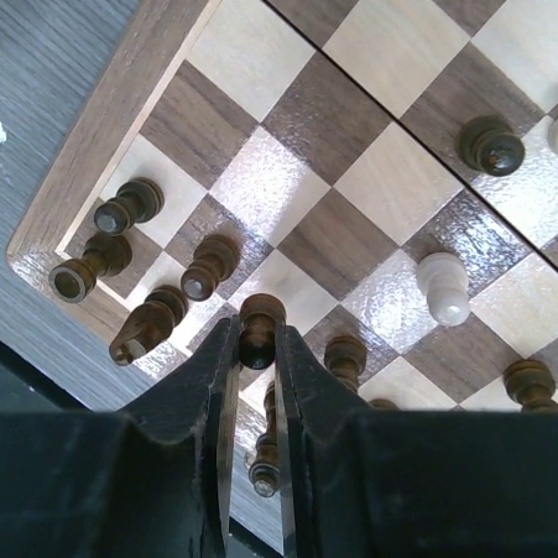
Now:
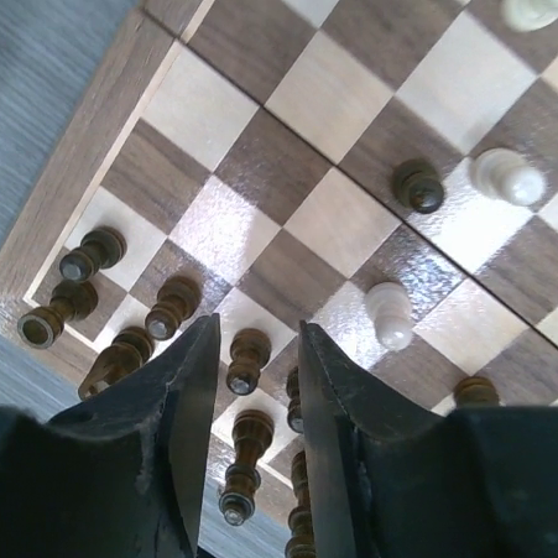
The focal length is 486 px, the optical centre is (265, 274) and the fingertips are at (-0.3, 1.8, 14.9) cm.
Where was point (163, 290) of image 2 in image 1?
[201, 248]
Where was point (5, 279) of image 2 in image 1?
[38, 228]
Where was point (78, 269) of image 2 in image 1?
[113, 220]
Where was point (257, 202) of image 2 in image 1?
[307, 158]
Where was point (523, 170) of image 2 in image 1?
out of view
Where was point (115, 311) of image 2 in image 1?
[149, 268]
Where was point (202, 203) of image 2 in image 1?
[246, 156]
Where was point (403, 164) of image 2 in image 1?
[472, 121]
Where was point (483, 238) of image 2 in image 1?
[556, 208]
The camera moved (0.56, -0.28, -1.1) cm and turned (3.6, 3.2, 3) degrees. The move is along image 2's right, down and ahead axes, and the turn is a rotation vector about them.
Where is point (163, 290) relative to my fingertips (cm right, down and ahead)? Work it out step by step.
Match in image 1: (201, 248)
Lens distortion: small
Without the rotation = (201, 248) rotated by (-3.6, -3.2, -3) degrees = (173, 283)
Disparity in x = 173 - 163 = 10 px
Pixels from centre = 173 - 265 = -92 px
Depth = (focal length × move right - pixels from centre × move ahead) / disparity = (486 × 0.56 - (-92) × (-1.1)) / 10 = (272.16 - 101.2) / 10 = 170.96 / 10 = 17.1 cm
Right of the camera = (x - centre x) × depth / focal length = (163 - 265) × 17.1 / 486 = -3.6 cm
Down from the camera = (y - centre y) × depth / focal length = (290 - 274) × 17.1 / 486 = 0.6 cm
From the fingertips = (right, down, depth) - fingertips = (-3.6, 0.6, 17.1) - (-0.3, 1.8, 14.9) = (-3.3, -1.2, 2.2) cm
Would the fingertips close on that exact spot? no
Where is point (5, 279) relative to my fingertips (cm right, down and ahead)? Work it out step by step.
Match in image 1: (38, 228)
Lens distortion: small
Without the rotation = (38, 228) rotated by (-3.6, -3.2, -3) degrees = (3, 271)
Disparity in y = 271 - 279 = -8 px, too small to triangulate
Depth by eye ≈ 19.5 cm
Right of the camera = (x - centre x) × depth / focal length = (5 - 265) × 19.5 / 486 = -10.4 cm
Down from the camera = (y - centre y) × depth / focal length = (279 - 274) × 19.5 / 486 = 0.2 cm
From the fingertips = (right, down, depth) - fingertips = (-10.4, 0.2, 19.5) - (-0.3, 1.8, 14.9) = (-10.1, -1.6, 4.6) cm
Would the fingertips close on that exact spot? no
